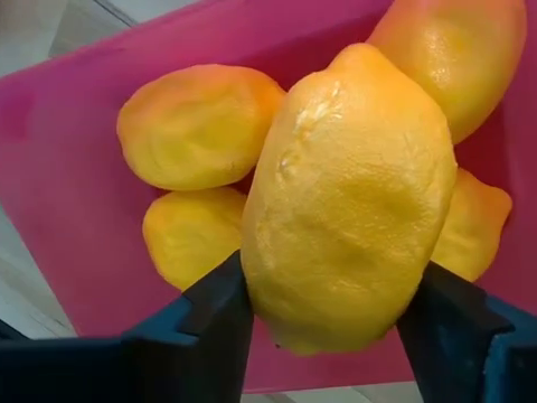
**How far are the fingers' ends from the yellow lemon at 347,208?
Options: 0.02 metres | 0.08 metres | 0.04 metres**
0.04 metres

